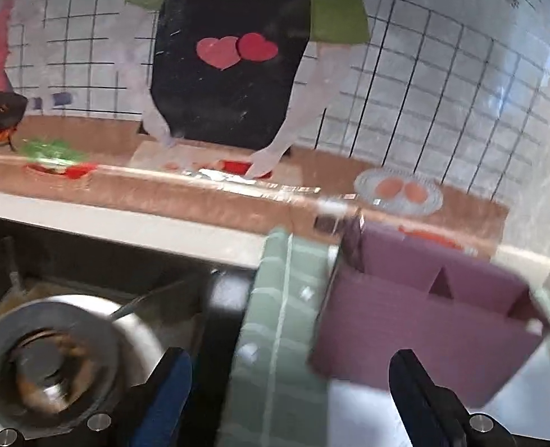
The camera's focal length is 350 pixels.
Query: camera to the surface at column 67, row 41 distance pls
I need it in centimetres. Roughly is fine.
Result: 33 centimetres.
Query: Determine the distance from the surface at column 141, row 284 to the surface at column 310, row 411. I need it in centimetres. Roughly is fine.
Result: 19 centimetres.
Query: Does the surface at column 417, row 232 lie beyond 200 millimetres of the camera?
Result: Yes.
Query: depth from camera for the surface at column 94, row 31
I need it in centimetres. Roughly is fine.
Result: 32 centimetres.
